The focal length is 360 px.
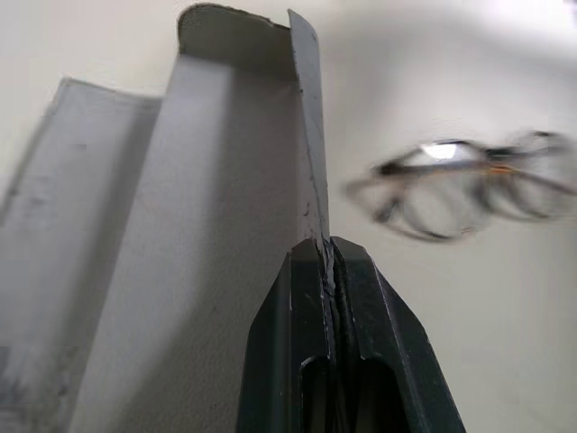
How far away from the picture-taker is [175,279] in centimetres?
11.8

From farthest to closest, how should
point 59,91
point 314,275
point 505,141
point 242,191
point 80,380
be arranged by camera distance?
point 505,141 > point 59,91 > point 242,191 > point 80,380 > point 314,275

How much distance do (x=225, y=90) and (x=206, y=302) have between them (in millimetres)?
101

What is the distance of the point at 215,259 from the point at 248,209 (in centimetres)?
2.2

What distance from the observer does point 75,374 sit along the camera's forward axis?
0.107m

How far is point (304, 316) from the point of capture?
0.063 metres

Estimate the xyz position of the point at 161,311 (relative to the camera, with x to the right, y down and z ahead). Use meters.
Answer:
(-0.039, 0.029, 0.113)

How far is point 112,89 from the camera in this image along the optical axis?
18.0cm

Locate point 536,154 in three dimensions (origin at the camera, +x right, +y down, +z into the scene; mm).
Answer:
(155, -40, 218)

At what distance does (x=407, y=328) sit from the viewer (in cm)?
6.3

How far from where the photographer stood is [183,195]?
0.451 ft

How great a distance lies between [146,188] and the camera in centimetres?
14.5

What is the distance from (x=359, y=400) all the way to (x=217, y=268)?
6.8 centimetres

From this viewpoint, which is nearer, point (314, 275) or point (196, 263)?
point (314, 275)

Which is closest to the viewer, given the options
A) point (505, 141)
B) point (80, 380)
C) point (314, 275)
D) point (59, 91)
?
point (314, 275)

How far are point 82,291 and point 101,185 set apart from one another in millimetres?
47

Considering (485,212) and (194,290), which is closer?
(194,290)

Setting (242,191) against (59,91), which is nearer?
(242,191)

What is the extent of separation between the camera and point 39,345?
0.368ft

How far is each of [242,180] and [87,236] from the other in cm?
6.2

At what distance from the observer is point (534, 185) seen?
0.667ft

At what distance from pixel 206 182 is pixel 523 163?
0.188 meters

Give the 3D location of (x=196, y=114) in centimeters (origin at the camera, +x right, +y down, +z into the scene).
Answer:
(-4.1, -4.7, 16.1)
